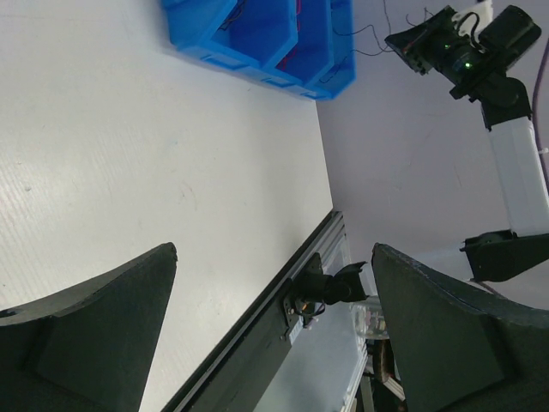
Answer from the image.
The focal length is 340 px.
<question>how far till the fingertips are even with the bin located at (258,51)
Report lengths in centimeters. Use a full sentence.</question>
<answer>For the fingertips to be even with the bin located at (258,51), the arm must advance 43.0 cm.</answer>
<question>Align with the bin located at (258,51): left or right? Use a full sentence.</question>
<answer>The bin located at (258,51) is positioned to the gripper's left.</answer>
